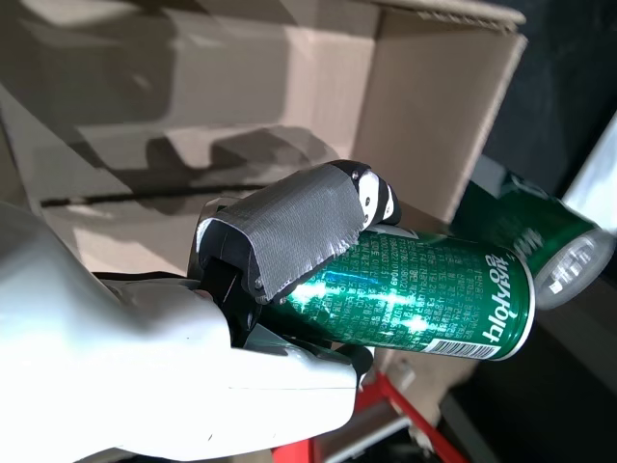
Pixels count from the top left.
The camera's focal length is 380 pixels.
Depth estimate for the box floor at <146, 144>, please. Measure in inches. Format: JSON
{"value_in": 7.6}
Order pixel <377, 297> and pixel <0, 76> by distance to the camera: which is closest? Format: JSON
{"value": "pixel <377, 297>"}
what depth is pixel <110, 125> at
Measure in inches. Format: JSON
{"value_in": 7.1}
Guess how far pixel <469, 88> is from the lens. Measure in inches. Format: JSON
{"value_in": 6.3}
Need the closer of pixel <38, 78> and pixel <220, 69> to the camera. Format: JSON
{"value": "pixel <38, 78>"}
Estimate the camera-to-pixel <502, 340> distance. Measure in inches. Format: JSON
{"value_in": 5.5}
